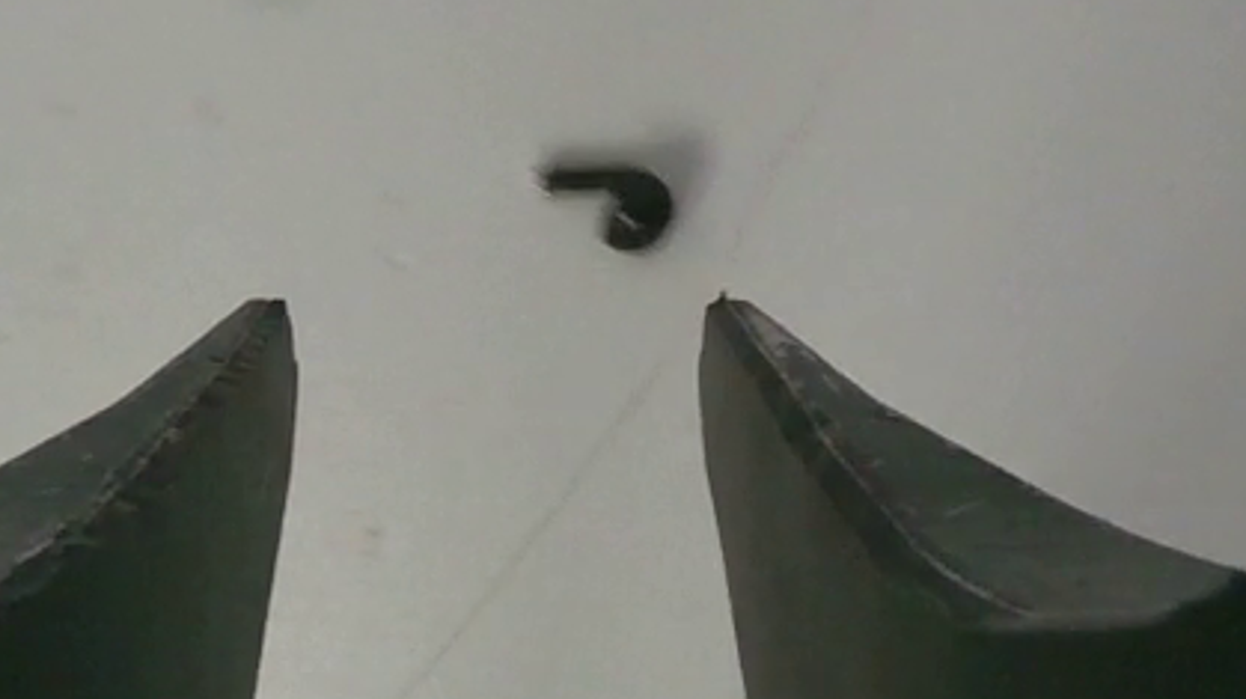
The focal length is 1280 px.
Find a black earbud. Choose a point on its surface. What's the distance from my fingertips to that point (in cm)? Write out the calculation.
Where the fingertips would meet: at (496, 325), depth ≈ 14.9 cm
Black earbud: at (634, 188), depth ≈ 27.9 cm
Forward = object depth - fingertip depth = 27.9 - 14.9 = 13.0 cm
Right of the fingertips ≈ 2.9 cm
Down from the fingertips ≈ -1.5 cm
Straight-line distance = sqrt(forward^2 + right^2 + down^2) = sqrt(13.0^2 + 2.9^2 + (-1.5)^2) = 13.4 cm
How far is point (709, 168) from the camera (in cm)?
28.0
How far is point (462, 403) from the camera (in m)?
0.300
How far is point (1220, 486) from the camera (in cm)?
26.8
